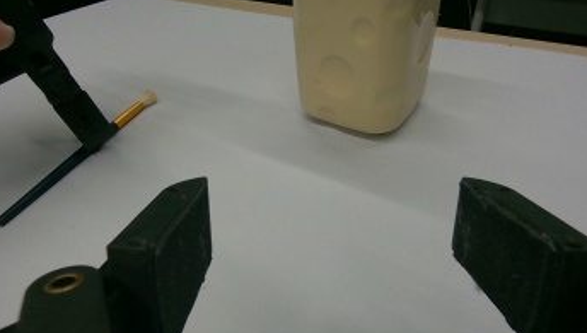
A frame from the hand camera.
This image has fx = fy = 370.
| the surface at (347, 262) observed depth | 188 millimeters. |
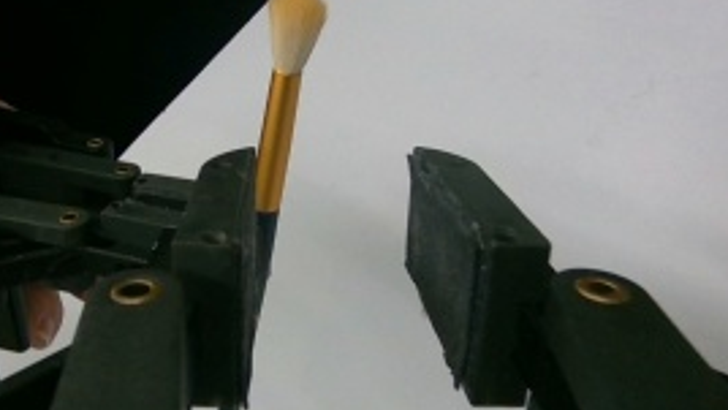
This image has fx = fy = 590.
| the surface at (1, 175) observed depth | 163 millimeters. |
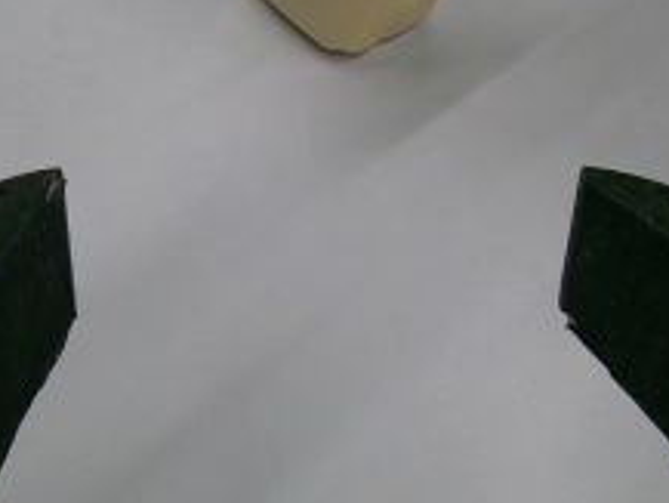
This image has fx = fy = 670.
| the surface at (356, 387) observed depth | 254 millimeters. |
